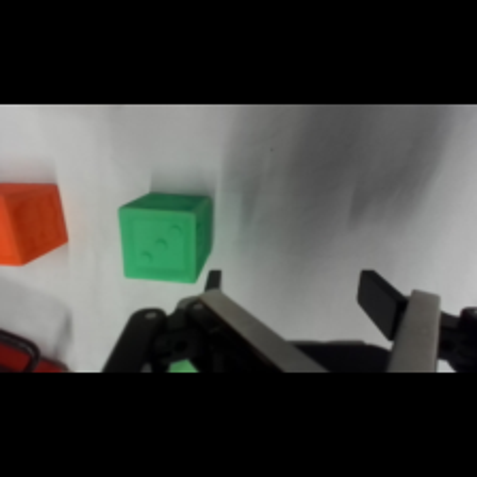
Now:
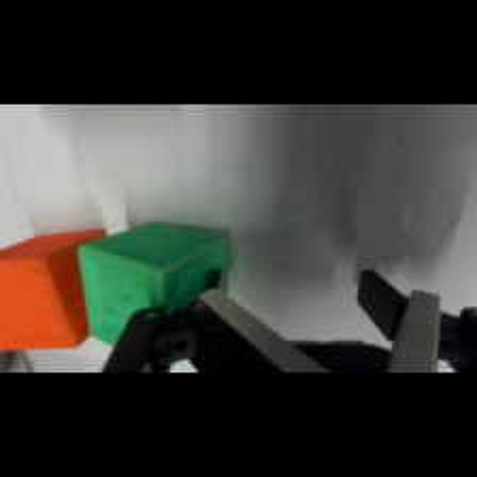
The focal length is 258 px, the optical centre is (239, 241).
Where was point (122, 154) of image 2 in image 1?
[74, 130]
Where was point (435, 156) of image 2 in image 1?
[288, 167]
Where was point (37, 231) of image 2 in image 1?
[0, 179]
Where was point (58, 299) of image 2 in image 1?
[11, 227]
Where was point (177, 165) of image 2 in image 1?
[115, 145]
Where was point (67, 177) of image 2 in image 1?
[29, 141]
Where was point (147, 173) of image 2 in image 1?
[92, 148]
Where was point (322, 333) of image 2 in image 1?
hidden
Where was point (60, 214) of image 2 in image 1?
[21, 168]
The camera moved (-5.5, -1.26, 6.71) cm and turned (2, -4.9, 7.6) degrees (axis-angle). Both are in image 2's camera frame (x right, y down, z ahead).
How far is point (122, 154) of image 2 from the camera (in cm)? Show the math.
In image 1: (74, 130)
Lens distortion: small
With the camera's turn undone = (74, 130) rotated by (-2, 4.9, -7.6) degrees = (94, 166)
Shift in x = 94 − 122 = -28 px
Pixels from centre = 94 − 239 = -145 px
Depth = (focal length × move right − pixels from centre × move ahead) ÷ shift = (258 × (-5.5) − (-145) × 6.71) ÷ (-28) = (-1419 − (-972.95)) ÷ (-28) = -446.05 ÷ (-28) = 15.9 cm
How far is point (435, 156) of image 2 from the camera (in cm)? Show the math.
In image 1: (288, 167)
Lens distortion: small
With the camera's turn undone = (288, 167) rotated by (-2, 4.9, -7.6) degrees = (301, 168)
Shift in x = 301 − 435 = -134 px
Pixels from centre = 301 − 239 = 62 px
Depth = (focal length × move right − pixels from centre × move ahead) ÷ shift = (258 × (-5.5) − 62 × 6.71) ÷ (-134) = (-1419 − 416.02) ÷ (-134) = -1835.02 ÷ (-134) = 13.7 cm
